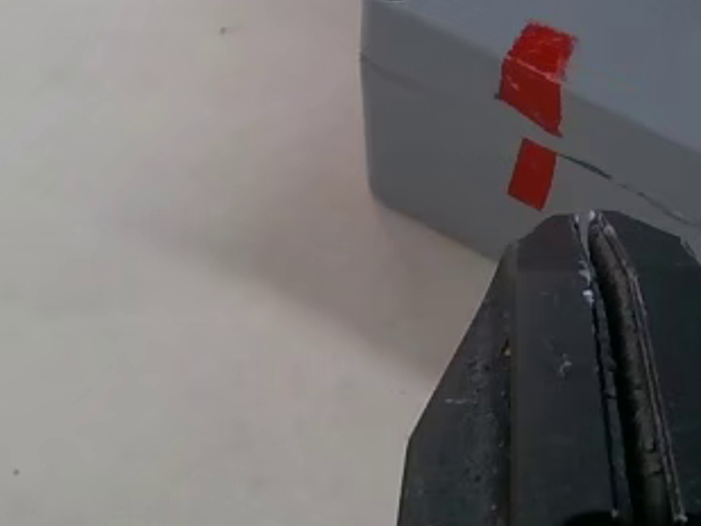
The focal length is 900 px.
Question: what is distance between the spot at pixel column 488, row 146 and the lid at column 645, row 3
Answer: About 3.7 centimeters.

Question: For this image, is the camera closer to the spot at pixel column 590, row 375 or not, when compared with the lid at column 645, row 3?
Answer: Yep.

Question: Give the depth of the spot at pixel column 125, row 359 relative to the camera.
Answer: About 17.7 centimeters.

